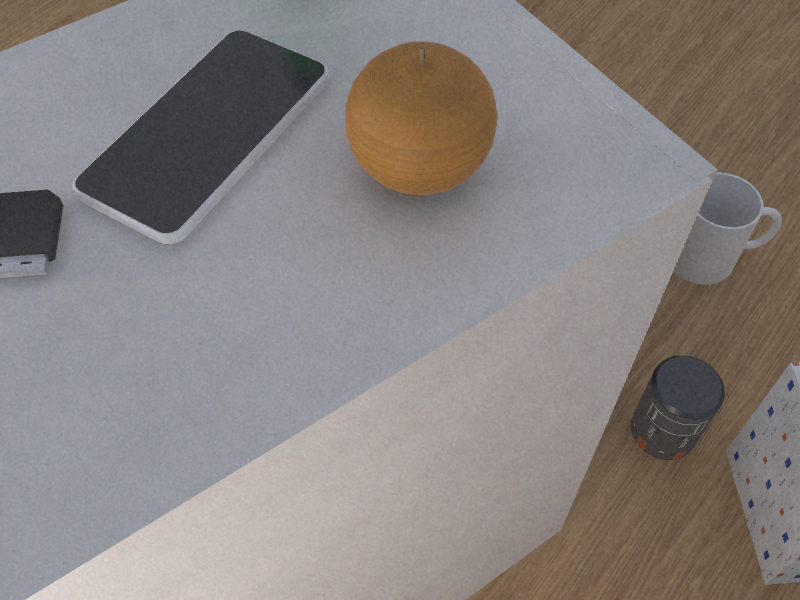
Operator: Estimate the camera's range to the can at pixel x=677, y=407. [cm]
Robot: 88.6 centimeters
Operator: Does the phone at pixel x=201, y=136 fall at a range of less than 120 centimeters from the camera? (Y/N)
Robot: Y
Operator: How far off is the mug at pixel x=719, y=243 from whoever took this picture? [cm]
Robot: 103.3 centimeters
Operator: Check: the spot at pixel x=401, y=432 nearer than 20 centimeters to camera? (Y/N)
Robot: N
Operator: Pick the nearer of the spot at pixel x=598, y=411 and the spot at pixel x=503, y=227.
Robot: the spot at pixel x=503, y=227
